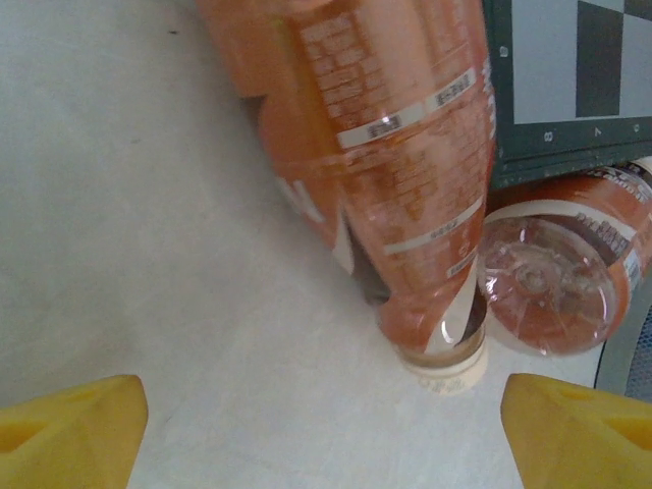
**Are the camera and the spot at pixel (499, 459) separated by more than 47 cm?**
no

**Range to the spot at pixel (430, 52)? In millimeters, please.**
The spot at pixel (430, 52) appears at a camera distance of 76 mm.

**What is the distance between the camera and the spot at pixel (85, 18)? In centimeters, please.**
The distance from the camera to the spot at pixel (85, 18) is 9.2 cm.

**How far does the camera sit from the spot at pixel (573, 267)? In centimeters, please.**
The spot at pixel (573, 267) has a depth from the camera of 12.4 cm.

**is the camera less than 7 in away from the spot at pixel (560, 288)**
yes

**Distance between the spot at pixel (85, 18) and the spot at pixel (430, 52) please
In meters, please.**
A straight line from the spot at pixel (85, 18) to the spot at pixel (430, 52) would be 0.079 m long.

